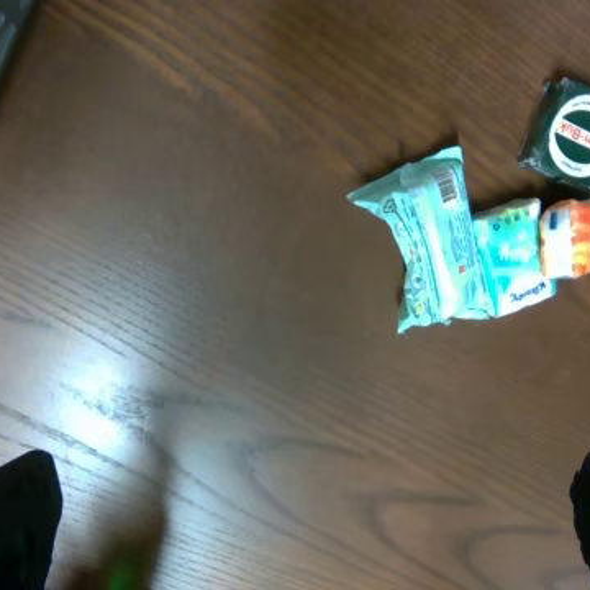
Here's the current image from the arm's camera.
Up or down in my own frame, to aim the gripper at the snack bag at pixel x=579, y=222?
down
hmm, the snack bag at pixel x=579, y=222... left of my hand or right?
right
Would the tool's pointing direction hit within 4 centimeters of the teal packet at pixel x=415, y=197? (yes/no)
no
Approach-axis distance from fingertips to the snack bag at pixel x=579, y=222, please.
27.2 centimeters
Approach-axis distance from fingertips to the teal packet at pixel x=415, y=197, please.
26.7 centimeters
